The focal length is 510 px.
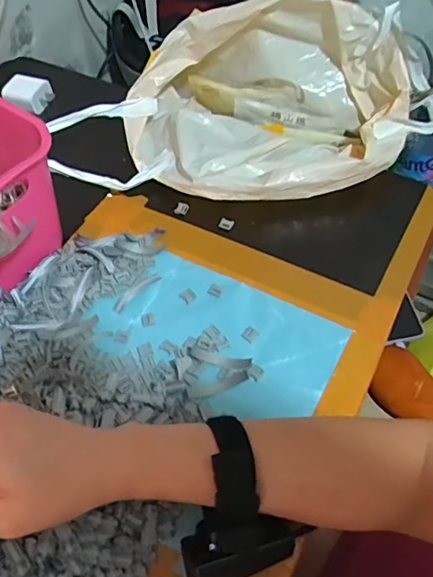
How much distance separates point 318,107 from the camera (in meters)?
0.629

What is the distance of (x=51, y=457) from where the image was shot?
0.943 feet

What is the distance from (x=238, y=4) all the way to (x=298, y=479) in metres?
0.496

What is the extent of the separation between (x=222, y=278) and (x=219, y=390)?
121 millimetres

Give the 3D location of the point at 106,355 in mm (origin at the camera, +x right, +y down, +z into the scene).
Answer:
(-97, 59, 453)

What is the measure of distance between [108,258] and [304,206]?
0.686ft

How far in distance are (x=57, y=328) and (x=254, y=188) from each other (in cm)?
23.3

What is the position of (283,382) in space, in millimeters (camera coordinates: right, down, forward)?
(57, 79, 430)

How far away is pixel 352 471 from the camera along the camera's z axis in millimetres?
319

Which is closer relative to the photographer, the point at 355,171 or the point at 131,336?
the point at 131,336

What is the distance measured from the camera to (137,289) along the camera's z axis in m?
0.495

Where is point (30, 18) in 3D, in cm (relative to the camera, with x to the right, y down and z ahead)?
(-26.6, -38.6, 73.7)

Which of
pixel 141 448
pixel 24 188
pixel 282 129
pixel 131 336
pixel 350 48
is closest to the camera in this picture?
pixel 141 448

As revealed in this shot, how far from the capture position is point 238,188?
20.44 inches

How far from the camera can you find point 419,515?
32.2 cm

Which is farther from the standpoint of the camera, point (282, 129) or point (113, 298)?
point (282, 129)

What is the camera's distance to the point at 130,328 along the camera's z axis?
18.51 inches

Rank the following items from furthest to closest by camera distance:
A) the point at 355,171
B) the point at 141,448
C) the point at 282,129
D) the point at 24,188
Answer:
the point at 282,129 > the point at 355,171 > the point at 24,188 > the point at 141,448

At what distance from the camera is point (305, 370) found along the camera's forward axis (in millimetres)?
436

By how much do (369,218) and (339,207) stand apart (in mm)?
42

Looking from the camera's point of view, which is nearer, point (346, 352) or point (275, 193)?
point (346, 352)

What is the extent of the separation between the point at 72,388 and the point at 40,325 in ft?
0.232

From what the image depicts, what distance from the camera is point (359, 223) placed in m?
0.567
